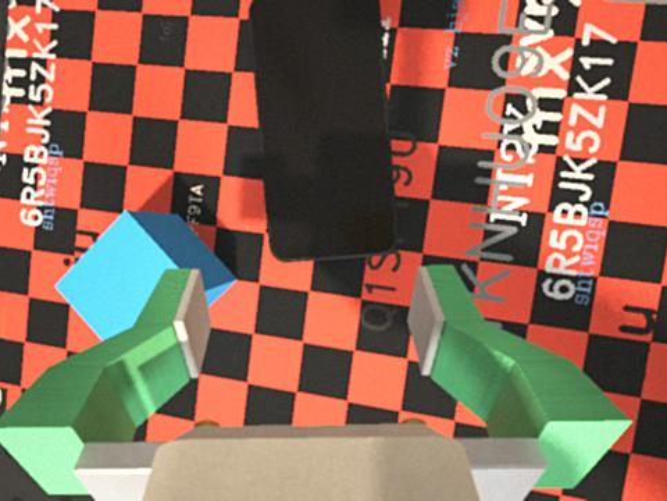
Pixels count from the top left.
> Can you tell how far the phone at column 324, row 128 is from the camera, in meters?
About 0.212 meters.
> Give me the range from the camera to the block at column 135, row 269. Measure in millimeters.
About 180 millimeters.
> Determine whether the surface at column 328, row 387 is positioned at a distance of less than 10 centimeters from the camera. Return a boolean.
False
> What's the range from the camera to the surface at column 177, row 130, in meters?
About 0.228 meters.
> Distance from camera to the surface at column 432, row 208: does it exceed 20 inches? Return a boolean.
False
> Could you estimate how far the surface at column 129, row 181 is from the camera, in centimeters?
About 23.1 centimeters.
